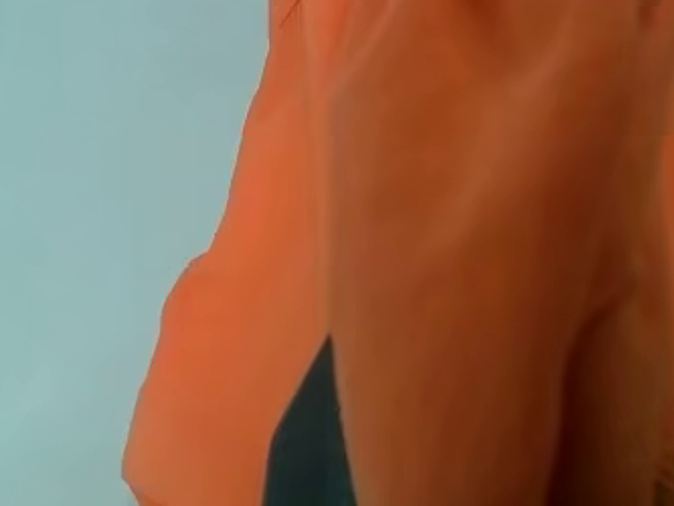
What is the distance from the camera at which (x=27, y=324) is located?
256 mm

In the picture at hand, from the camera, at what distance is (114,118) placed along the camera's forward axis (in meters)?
0.286

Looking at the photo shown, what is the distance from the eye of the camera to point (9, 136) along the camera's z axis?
0.290 metres

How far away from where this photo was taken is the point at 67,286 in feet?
0.850

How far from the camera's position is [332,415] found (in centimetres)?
7.3

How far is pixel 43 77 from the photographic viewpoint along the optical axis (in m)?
0.300

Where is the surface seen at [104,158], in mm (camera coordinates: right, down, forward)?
(-80, -33, 279)

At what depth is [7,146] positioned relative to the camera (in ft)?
0.946

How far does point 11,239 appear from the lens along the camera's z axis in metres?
0.270

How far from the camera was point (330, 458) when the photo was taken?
7.0 cm
